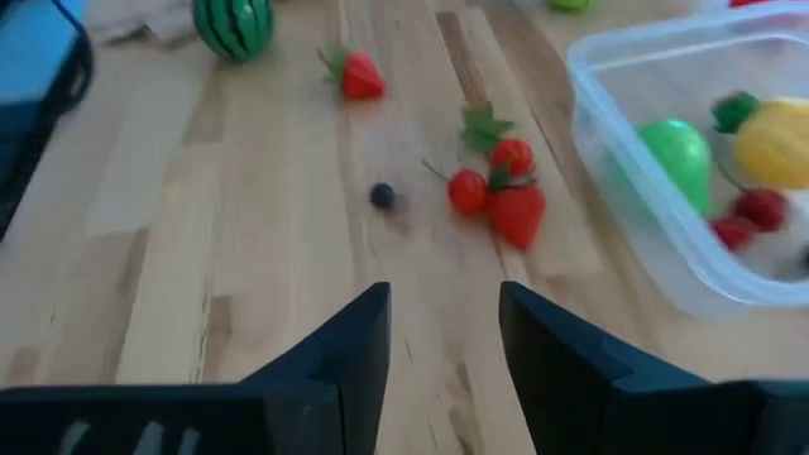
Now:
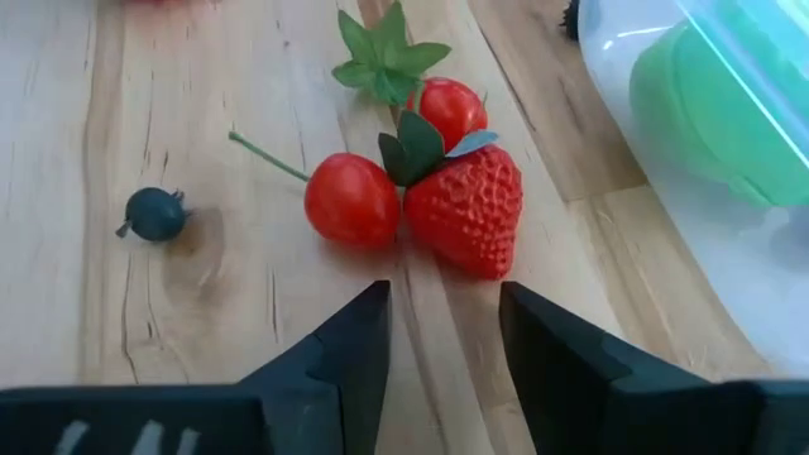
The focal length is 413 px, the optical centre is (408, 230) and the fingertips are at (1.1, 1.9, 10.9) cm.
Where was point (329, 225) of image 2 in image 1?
[459, 202]
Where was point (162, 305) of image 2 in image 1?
[385, 233]
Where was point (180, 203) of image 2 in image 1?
[392, 190]
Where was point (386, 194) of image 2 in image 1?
[484, 194]
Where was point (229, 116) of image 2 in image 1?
[404, 153]
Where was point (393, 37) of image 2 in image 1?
[487, 118]
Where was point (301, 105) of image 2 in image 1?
[438, 149]
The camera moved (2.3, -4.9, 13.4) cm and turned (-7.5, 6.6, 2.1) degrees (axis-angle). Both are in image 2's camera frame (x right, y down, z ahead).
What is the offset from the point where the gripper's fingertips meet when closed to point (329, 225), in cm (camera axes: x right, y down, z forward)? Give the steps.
Same point in image 1: (459, 202)
Lens distortion: small
Without the rotation = (459, 202) rotated by (7.5, -6.6, -2.1) degrees = (410, 146)
Parallax in x = 410 − 329 = 81 px
Pixels from centre = 410 − 408 = 2 px
Depth = (focal length × move right − pixels from centre × move ahead) ÷ parallax = (413 × 2.3 − 2 × 13.4) ÷ 81 = (949.9 − 26.8) ÷ 81 = 923.1 ÷ 81 = 11.4 cm
Right of the camera = (x − centre x) × depth ÷ focal length = (329 − 408) × 11.4 ÷ 413 = -2.2 cm
Down from the camera = (y − centre y) × depth ÷ focal length = (225 − 230) × 11.4 ÷ 413 = -0.1 cm
Offset = (right, down, depth) − fingertips = (-2.2, -0.1, 11.4) − (1.1, 1.9, 10.9) = (-3.3, -2.0, 0.5) cm
Would closing now pinch that exact spot? maybe
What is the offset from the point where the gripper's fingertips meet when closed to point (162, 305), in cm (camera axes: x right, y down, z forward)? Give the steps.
Same point in image 1: (385, 233)
Lens distortion: small
Without the rotation = (385, 233) rotated by (7.5, -6.6, -2.1) degrees = (335, 180)
Parallax in x = 335 − 162 = 173 px
Pixels from centre = 335 − 408 = -73 px
Depth = (focal length × move right − pixels from centre × move ahead) ÷ parallax = (413 × 2.3 − (-73) × 13.4) ÷ 173 = (949.9 − (-978.2)) ÷ 173 = 1928.1 ÷ 173 = 11.1 cm
Right of the camera = (x − centre x) × depth ÷ focal length = (162 − 408) × 11.1 ÷ 413 = -6.6 cm
Down from the camera = (y − centre y) × depth ÷ focal length = (305 − 230) × 11.1 ÷ 413 = 2.0 cm
Offset = (right, down, depth) − fingertips = (-6.6, 2.0, 11.1) − (1.1, 1.9, 10.9) = (-7.7, 0.1, 0.2) cm
Would closing now pinch that exact spot? no
